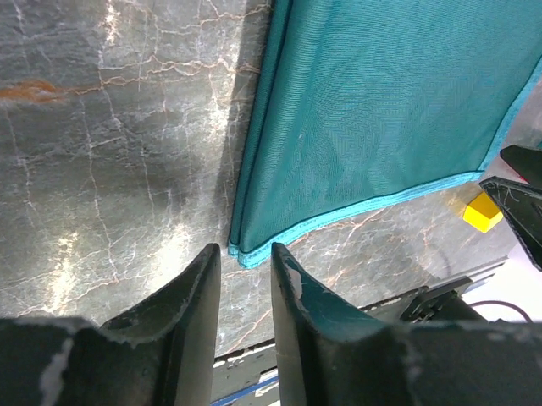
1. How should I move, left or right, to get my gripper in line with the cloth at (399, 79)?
From what I can see, right.
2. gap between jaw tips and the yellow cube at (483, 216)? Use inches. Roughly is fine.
Looks like 12 in.
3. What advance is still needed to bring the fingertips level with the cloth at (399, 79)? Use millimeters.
Estimated 78 mm.
